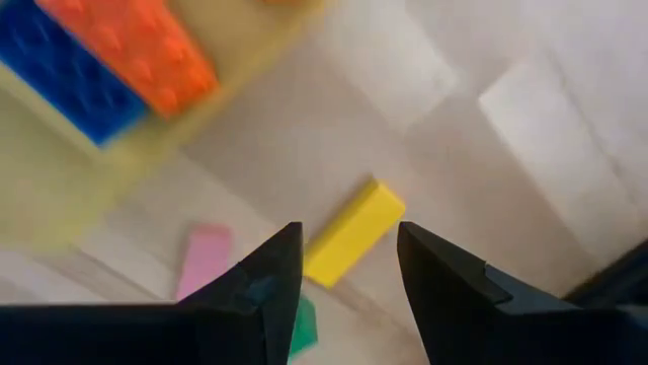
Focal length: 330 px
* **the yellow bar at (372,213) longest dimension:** 7.7cm.
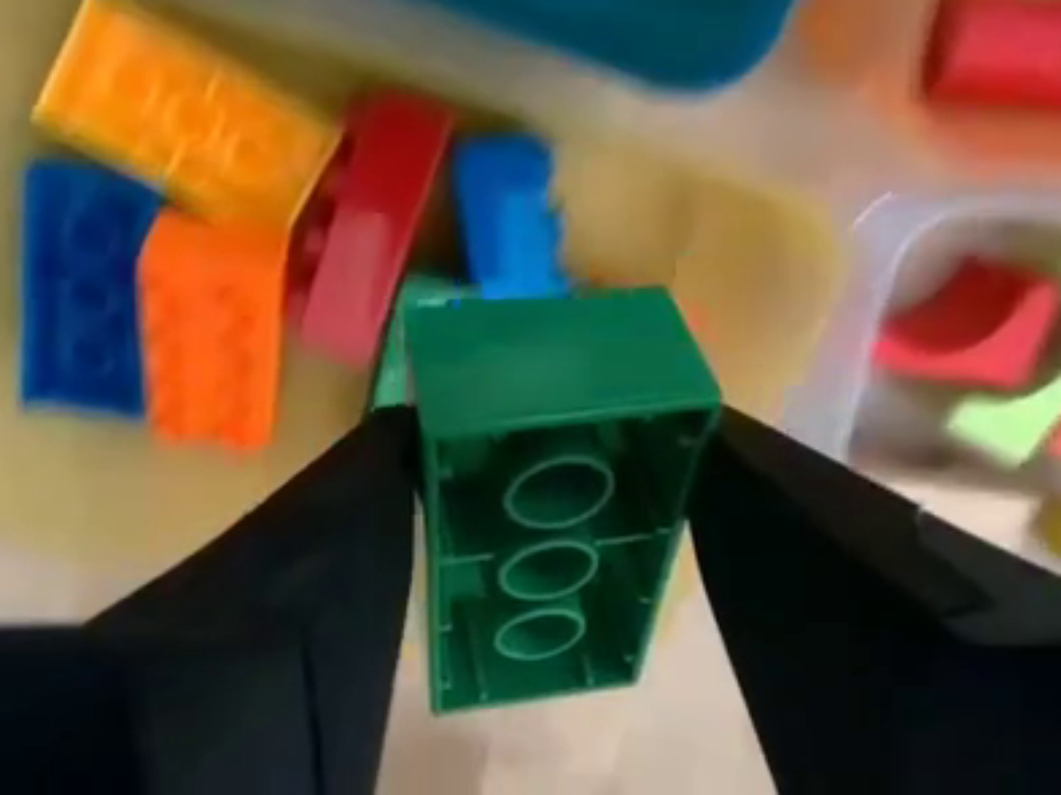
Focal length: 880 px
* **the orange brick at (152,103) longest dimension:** 6.3cm.
